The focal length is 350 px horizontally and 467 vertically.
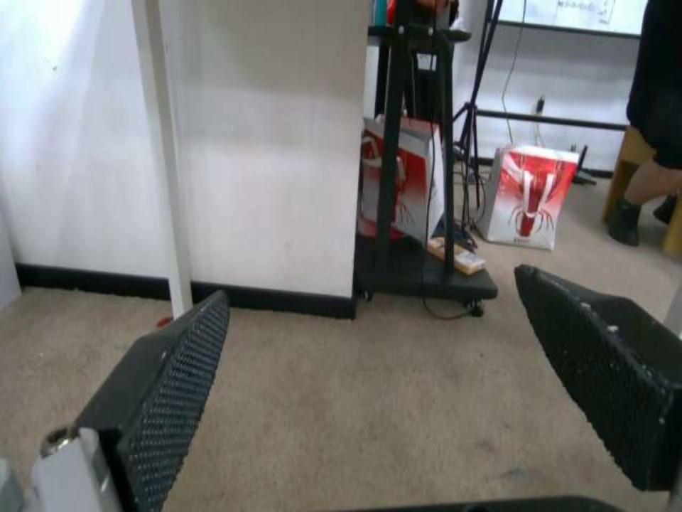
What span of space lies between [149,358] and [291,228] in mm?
798

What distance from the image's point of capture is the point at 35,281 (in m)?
0.93

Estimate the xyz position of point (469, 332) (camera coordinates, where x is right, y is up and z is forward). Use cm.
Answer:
(34.5, -14.1, 94.2)

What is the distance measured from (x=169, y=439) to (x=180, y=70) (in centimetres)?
83.1

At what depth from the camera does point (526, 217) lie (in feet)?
4.62

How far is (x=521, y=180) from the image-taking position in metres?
1.38

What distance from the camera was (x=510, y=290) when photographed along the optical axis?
1151 millimetres

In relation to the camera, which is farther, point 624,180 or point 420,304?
point 624,180

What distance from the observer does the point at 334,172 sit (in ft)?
2.71

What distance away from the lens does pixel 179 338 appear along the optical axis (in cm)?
8.6

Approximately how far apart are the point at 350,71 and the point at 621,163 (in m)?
1.74

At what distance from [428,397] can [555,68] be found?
8.796 ft

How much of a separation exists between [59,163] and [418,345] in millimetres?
956

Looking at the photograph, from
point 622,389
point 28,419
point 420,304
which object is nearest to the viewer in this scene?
point 622,389

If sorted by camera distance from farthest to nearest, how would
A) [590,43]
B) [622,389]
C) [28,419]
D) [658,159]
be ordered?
1. [590,43]
2. [658,159]
3. [28,419]
4. [622,389]

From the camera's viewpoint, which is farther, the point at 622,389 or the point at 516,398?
the point at 516,398

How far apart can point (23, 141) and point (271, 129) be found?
611 mm

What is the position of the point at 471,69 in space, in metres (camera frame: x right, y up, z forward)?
(0.948, 1.078, 2.527)

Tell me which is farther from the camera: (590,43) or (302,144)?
(590,43)

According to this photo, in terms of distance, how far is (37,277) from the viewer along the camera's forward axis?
0.93 meters

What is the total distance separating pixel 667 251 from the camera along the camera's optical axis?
1.60m

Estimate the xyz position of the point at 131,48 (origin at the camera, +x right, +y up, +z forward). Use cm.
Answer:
(-46.8, 35.8, 74.8)

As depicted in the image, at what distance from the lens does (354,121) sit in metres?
0.79
